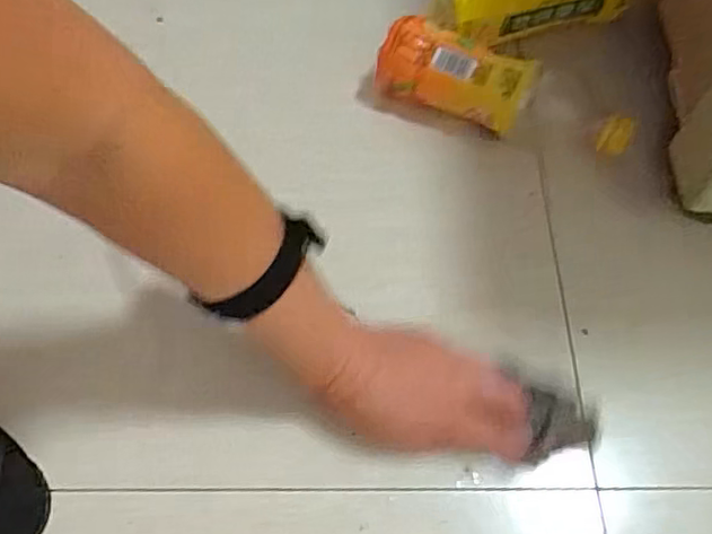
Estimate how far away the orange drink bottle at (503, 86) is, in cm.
55.1
